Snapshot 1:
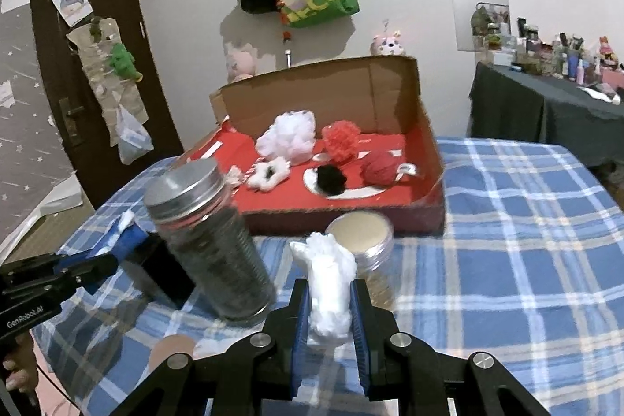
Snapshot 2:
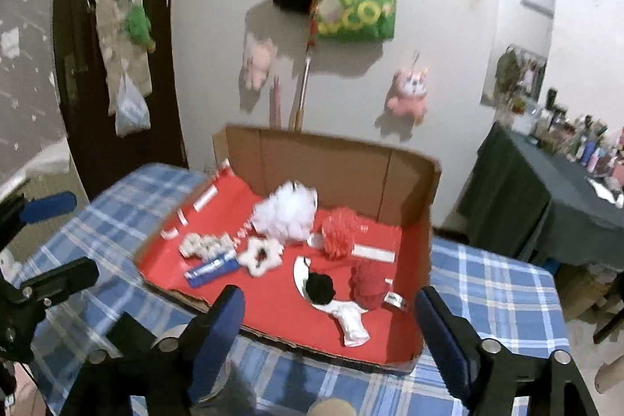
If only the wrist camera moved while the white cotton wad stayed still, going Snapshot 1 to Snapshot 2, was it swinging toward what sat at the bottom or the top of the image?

the top

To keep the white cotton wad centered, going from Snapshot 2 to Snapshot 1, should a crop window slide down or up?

up

